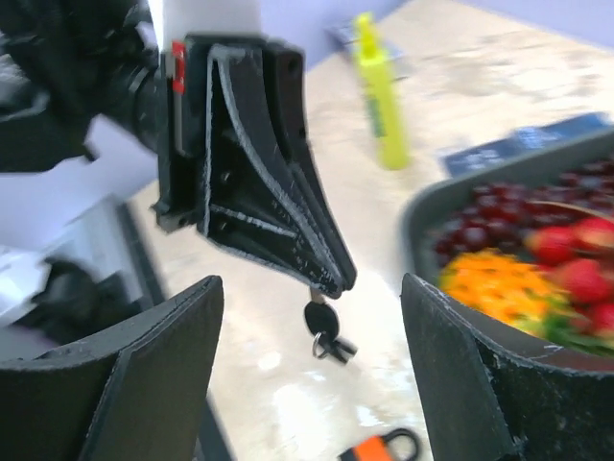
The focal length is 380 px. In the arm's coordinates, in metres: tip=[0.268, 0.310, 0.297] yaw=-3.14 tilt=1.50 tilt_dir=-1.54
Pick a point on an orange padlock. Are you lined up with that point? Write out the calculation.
Orange padlock: pixel (378, 444)
Where the gripper would land if it went straight down: (399, 413)
Gap right in the picture ≈ -0.021 m
Gap up in the picture ≈ -0.027 m
Picture right, in the arm's axes = (cos(yaw), sin(yaw)) = (cos(-3.14), sin(-3.14)) = (-1.000, -0.002)
Picture up, in the arm's axes = (-sin(yaw), cos(yaw)) = (0.002, -1.000)
Move = gap right * picture right + gap up * picture up = -0.021 * (-1.000, -0.002) + (-0.027) * (0.002, -1.000) = (0.021, 0.027) m
Goal = tip + move = (0.268, 0.310) + (0.021, 0.027) = (0.289, 0.337) m
Distance to move = sqrt(0.021^2 + 0.027^2) = 0.034 m
Lined up (within 0.02 m)? 0.034 >= 0.02, so no
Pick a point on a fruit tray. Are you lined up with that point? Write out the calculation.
Fruit tray: pixel (538, 168)
Where the gripper would land if it went straight down: (399, 413)
Gap right in the picture ≈ 0.186 m
Gap up in the picture ≈ 0.227 m
Picture right, in the arm's axes = (cos(yaw), sin(yaw)) = (cos(-3.14), sin(-3.14)) = (-1.000, -0.002)
Picture up, in the arm's axes = (-sin(yaw), cos(yaw)) = (0.002, -1.000)
Move = gap right * picture right + gap up * picture up = 0.186 * (-1.000, -0.002) + 0.227 * (0.002, -1.000) = (-0.186, -0.227) m
Goal = tip + move = (0.268, 0.310) + (-0.186, -0.227) = (0.082, 0.083) m
Distance to move = sqrt((-0.186)^2 + (-0.227)^2) = 0.293 m
Lined up (within 0.02 m)? 0.293 >= 0.02, so no
